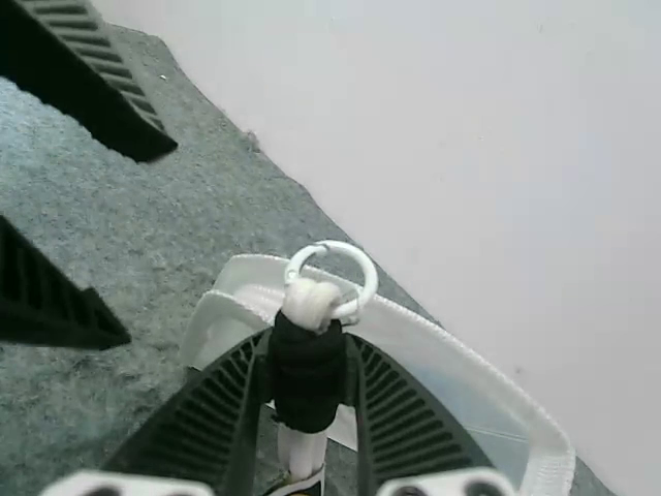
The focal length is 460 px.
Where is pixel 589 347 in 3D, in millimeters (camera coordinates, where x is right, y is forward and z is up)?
(238, 447, -95)

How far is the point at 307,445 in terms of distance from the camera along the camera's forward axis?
0.451 ft

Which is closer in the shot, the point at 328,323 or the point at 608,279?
the point at 328,323

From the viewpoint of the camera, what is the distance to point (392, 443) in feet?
0.29

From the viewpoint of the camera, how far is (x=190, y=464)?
82 mm

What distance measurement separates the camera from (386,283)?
0.53 meters

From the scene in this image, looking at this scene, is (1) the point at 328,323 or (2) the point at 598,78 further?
(2) the point at 598,78

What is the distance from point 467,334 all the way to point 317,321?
16.61 inches

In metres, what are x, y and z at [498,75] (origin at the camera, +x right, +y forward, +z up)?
(0.154, 0.456, 0.168)

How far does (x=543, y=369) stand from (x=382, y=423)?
1.426 ft

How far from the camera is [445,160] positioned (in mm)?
496

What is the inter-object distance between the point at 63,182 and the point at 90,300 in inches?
11.32

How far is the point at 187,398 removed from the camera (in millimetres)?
99

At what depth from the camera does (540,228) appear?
45.4 centimetres

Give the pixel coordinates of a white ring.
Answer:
(333, 274)

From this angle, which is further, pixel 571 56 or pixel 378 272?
pixel 378 272

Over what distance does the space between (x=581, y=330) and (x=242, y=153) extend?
41.8cm

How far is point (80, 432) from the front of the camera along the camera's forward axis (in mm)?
240
